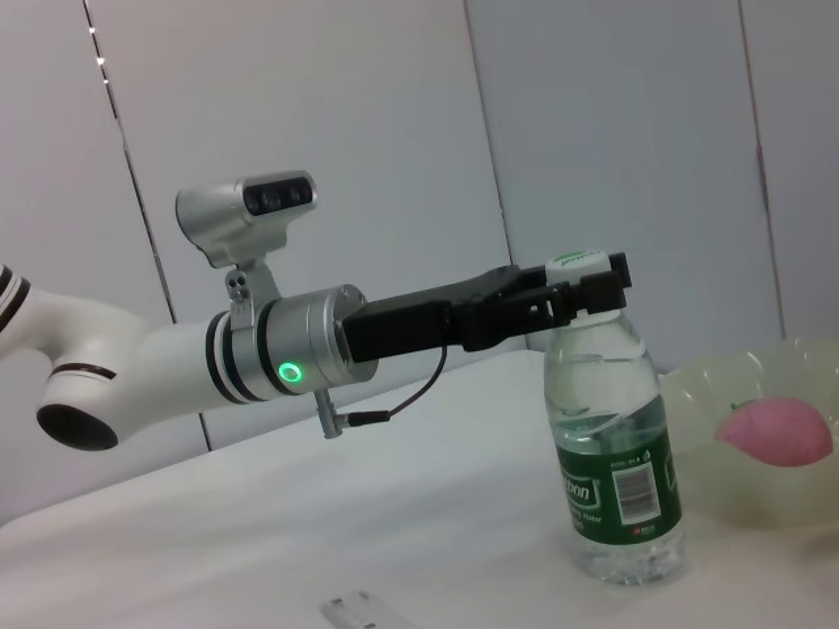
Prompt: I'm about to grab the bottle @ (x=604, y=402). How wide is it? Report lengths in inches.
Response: ~2.3 inches

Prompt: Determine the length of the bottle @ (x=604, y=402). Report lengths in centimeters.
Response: ~14.9 centimeters

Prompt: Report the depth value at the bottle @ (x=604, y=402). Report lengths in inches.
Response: ~16.2 inches

